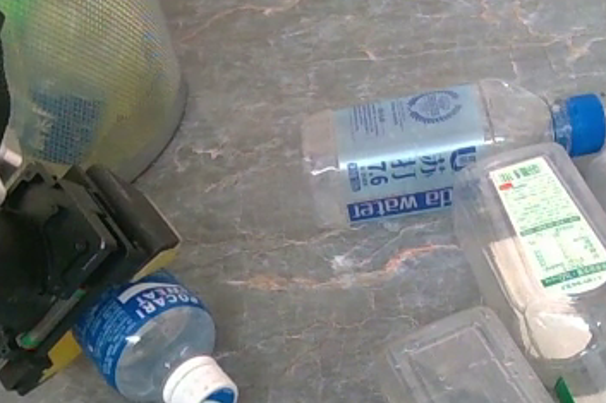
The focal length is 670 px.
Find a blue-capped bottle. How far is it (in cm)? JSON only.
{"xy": [150, 333], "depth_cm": 31.2}
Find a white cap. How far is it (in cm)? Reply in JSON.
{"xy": [199, 390], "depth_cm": 31.3}
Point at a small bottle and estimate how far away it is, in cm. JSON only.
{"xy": [381, 158], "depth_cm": 35.3}
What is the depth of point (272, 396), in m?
0.351
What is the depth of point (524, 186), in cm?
31.2
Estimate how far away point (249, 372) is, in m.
0.362
